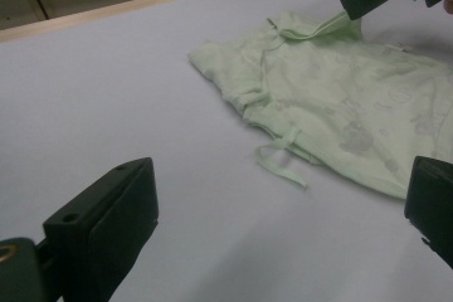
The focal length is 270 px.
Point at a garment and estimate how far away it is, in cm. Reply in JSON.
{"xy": [337, 100], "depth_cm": 23.0}
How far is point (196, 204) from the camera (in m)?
0.164
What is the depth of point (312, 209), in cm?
16.4
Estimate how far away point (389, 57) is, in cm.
28.9
